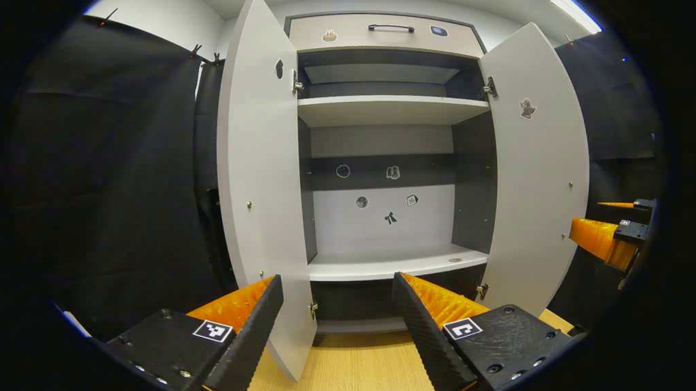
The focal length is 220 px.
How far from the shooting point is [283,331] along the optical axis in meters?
0.266

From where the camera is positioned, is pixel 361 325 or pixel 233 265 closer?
pixel 233 265

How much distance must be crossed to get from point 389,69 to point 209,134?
0.779m

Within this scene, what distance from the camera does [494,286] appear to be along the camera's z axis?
38.4 centimetres

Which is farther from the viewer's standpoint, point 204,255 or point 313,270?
point 204,255

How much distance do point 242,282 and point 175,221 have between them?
77.4 cm

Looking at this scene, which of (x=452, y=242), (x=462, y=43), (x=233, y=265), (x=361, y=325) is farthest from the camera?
(x=452, y=242)

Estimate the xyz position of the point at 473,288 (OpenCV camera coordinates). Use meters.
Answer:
(0.344, 0.294, 0.477)

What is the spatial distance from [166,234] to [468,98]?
1160mm

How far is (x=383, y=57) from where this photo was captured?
413 mm

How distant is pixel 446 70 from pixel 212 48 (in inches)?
66.92

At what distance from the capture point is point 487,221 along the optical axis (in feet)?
1.510

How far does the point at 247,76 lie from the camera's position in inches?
7.50

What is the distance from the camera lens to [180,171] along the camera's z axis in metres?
0.724

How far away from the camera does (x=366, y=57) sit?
16.18 inches

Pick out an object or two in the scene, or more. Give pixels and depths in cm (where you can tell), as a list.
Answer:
- shoe cabinet [384,112]: 48.0 cm
- dark handle [391,26]: 33.9 cm
- light wood-grain floor [349,371]

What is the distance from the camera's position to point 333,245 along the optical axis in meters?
0.684

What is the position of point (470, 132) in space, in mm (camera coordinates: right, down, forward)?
(338, -191, 511)
